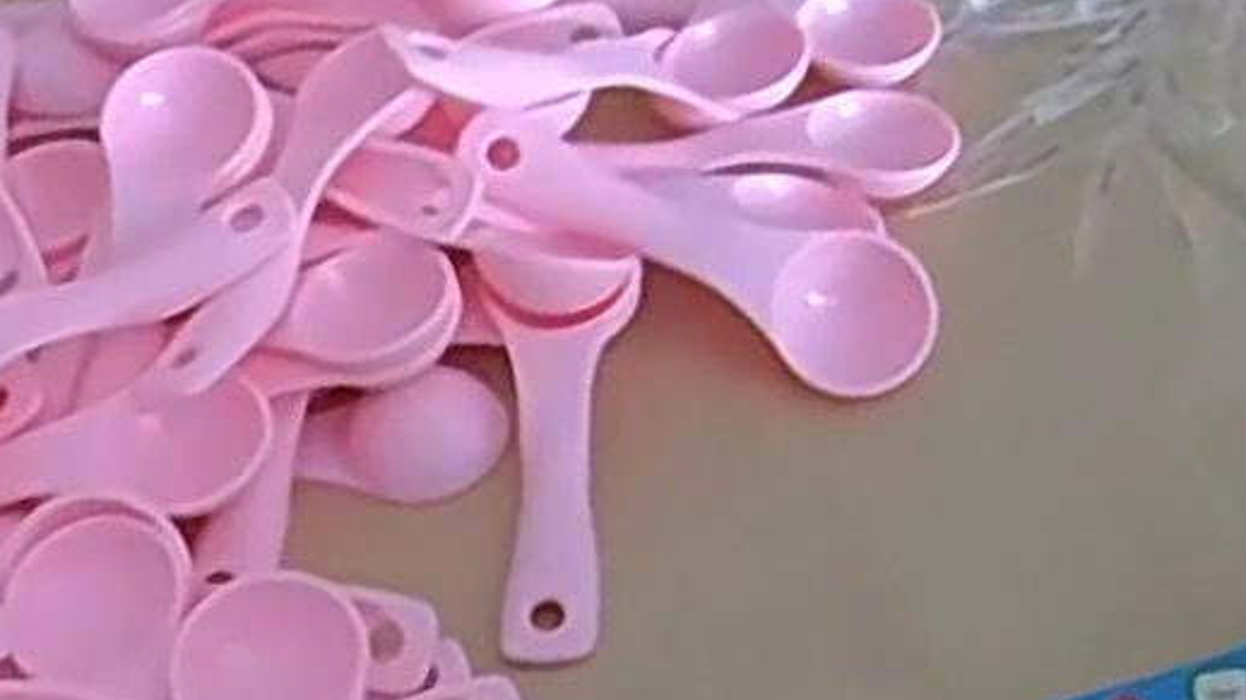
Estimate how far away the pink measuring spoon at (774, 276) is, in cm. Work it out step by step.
Edges: (504, 117), (927, 360)
Real size across the line of sight ≈ 10.9 cm
Size in pixels = √((927 − 504)² + (360 − 117)²) = 488 px
Focal length ≈ 1860 px
Depth = focal length × real size / size in pixels = 1860 × 10.9 / 488 = 41.5 cm
